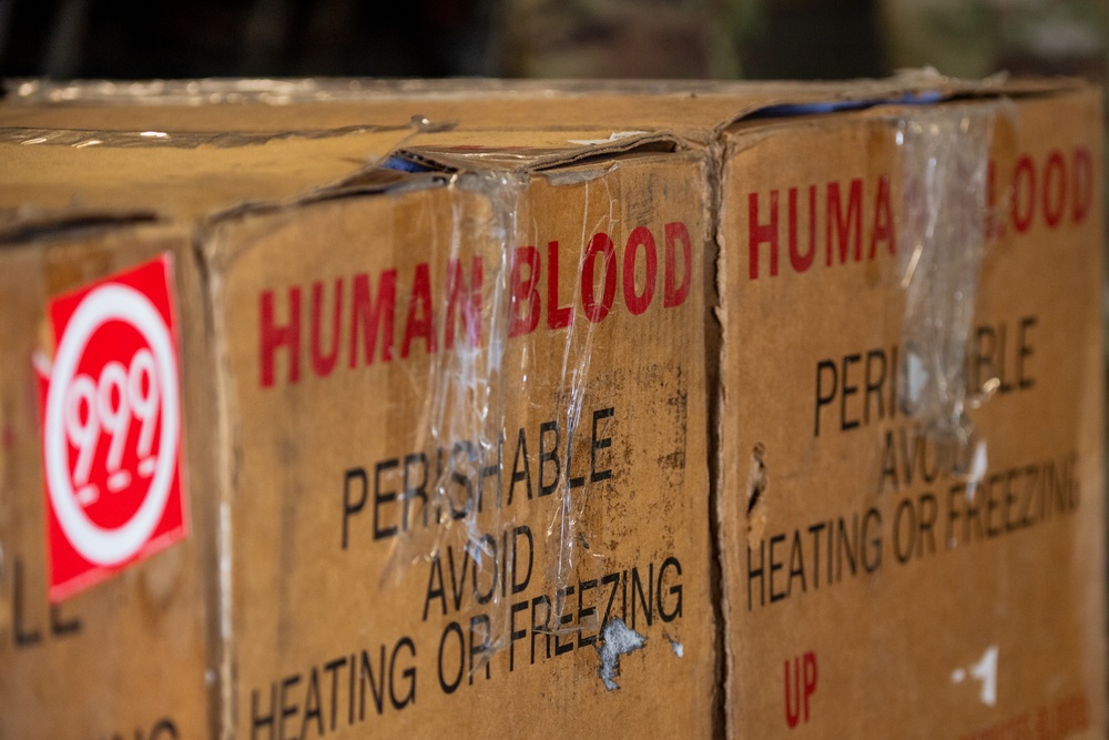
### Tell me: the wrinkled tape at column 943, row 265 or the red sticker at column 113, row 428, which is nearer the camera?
the red sticker

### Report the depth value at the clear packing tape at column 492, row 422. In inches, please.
32.4 inches

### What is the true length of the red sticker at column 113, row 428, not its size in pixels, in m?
0.097 meters

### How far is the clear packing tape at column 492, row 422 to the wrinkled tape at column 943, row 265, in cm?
28.7 centimeters

